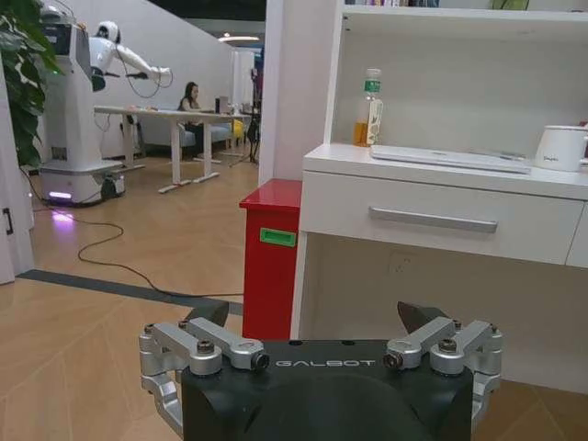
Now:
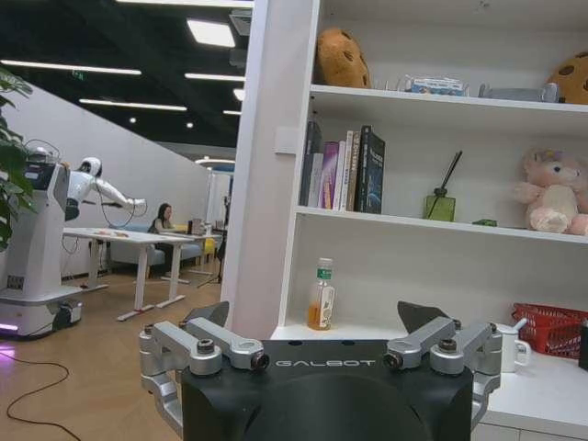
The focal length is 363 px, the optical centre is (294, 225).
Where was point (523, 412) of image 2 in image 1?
out of view
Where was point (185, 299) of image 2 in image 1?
[220, 176]
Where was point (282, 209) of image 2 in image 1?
[323, 28]
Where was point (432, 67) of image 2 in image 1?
out of view
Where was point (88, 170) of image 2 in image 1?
[106, 35]
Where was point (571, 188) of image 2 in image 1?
out of view
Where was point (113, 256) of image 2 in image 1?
[145, 139]
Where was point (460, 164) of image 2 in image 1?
out of view
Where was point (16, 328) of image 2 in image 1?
[69, 196]
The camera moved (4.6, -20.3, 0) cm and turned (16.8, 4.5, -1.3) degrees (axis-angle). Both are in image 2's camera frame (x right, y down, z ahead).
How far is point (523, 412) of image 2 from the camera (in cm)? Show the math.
In image 1: out of view, so can't triangulate
Depth by eye: about 63.6 cm
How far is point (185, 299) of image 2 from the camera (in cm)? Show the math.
In image 1: (220, 176)
Lens distortion: small
With the camera's turn undone = (220, 176) rotated by (-16.8, -4.5, 1.3) degrees = (189, 281)
Parallax in y = 281 - 299 = -18 px
Pixels from centre = 281 - 225 = 56 px
Depth = (focal length * move down - pixels from centre * move ahead) / parallax = (363 * (-20.3) - 56 * 0) / (-18) = (-7368.9 - 0) / (-18) = -7368.9 / (-18) = 409.4 cm
